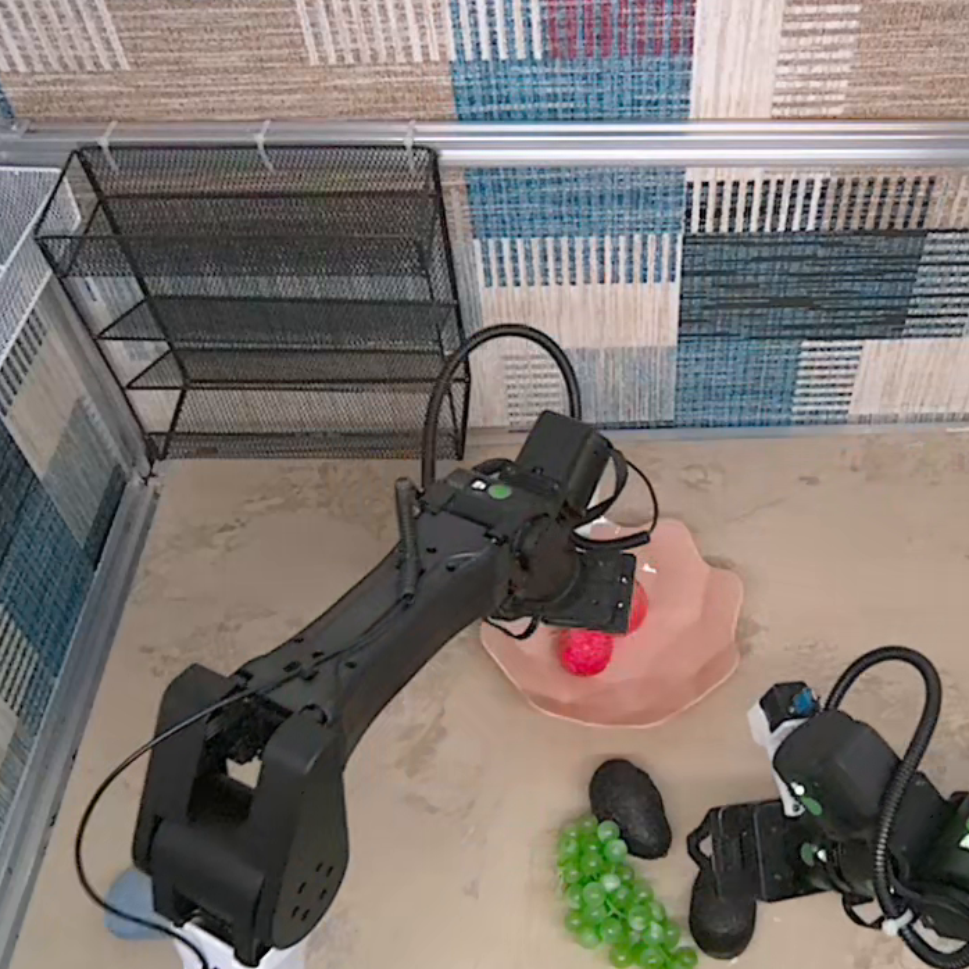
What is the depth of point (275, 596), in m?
1.101
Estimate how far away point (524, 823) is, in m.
0.932
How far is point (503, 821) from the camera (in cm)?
93.4
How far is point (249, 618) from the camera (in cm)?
107.8
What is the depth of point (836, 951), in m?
0.861
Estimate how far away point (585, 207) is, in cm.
105.2
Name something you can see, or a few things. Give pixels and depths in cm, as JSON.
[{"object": "green fake grape bunch", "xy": [605, 904], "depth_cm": 84.2}, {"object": "black wire shelf rack", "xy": [236, 303], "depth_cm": 112.4}]
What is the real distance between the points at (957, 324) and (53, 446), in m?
0.983
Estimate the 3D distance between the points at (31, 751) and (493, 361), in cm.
62.2
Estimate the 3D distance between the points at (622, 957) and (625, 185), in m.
0.705
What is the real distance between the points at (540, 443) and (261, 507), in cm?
55.6
